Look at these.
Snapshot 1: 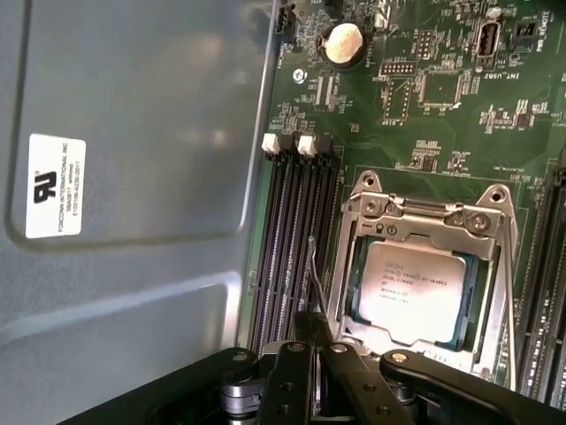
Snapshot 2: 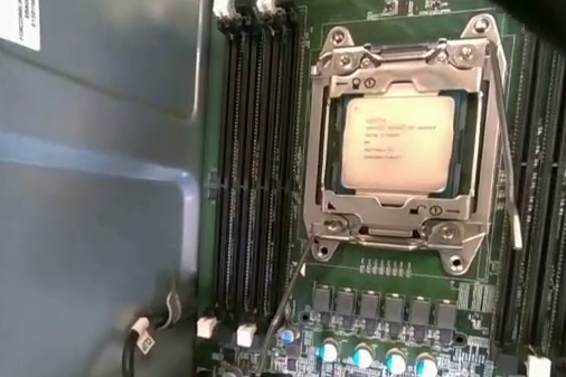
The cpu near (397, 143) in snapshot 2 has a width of 4.3 centimetres.
